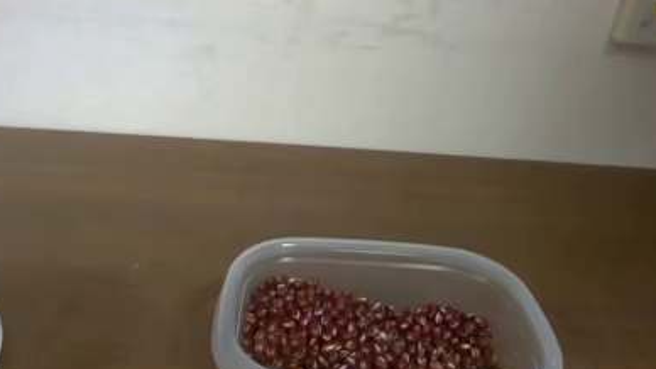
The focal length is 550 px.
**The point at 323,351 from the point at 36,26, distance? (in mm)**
Best guess: 487 mm.

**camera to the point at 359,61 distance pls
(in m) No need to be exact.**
About 0.60 m from the camera.

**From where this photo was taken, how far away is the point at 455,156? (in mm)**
I'd say 645 mm.

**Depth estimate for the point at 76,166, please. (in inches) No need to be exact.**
Close to 21 in.

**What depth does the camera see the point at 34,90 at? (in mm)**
Around 594 mm.

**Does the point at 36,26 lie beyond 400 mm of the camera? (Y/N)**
Y

